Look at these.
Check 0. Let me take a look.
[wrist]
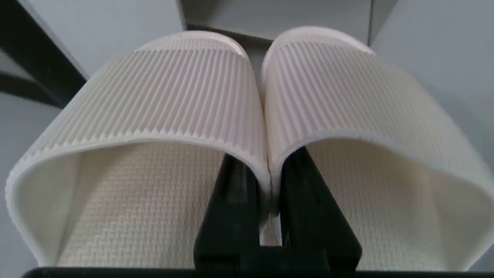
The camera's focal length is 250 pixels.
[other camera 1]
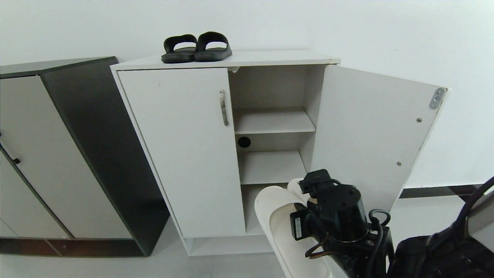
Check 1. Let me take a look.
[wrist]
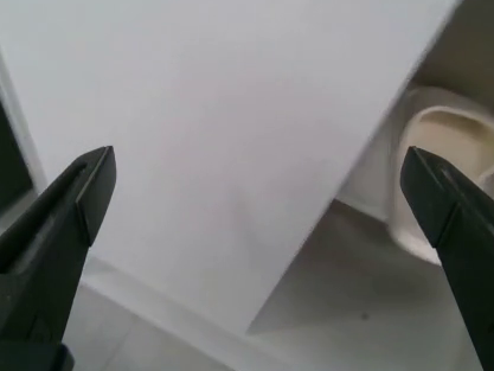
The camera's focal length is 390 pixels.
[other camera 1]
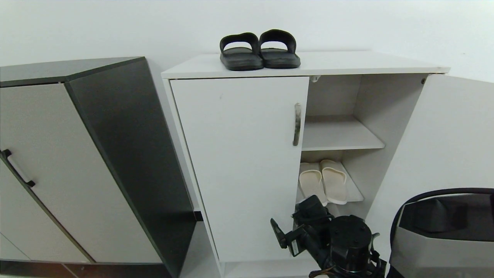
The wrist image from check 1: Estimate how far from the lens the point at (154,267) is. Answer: 42.8 centimetres
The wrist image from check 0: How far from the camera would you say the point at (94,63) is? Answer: 47.5 centimetres
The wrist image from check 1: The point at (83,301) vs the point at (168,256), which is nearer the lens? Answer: the point at (168,256)
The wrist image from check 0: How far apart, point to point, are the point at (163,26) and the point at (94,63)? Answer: 19.5 centimetres
